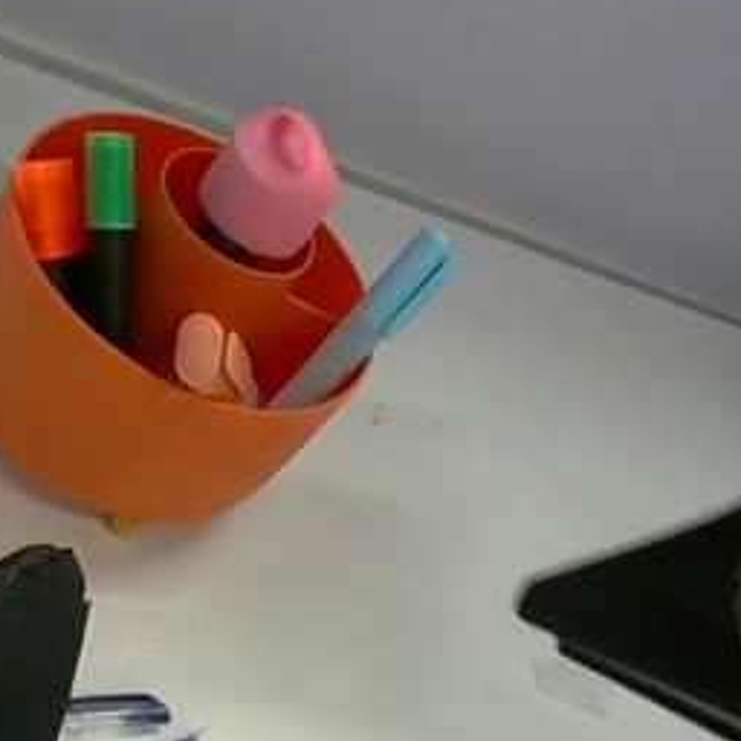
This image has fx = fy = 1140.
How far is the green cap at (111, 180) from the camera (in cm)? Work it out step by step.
Real size ~ 3.2 cm
Edges: (111, 131), (111, 227)
Size in the image = 227 - 131 = 96 px
Depth = focal length * real size / size in the image = 1140 * 3.2 / 96 = 38.0 cm
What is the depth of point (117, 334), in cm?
39.5
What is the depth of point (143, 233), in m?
0.400
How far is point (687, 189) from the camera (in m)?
0.847
